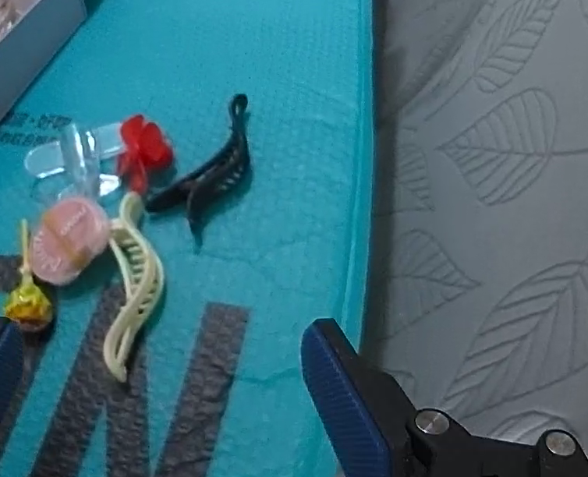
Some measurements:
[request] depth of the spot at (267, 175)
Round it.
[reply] 30cm
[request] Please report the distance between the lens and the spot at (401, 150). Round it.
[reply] 49cm
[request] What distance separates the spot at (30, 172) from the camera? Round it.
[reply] 28cm
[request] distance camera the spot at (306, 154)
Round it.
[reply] 31cm
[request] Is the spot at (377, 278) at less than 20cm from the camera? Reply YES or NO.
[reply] NO
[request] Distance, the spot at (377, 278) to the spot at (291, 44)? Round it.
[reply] 22cm
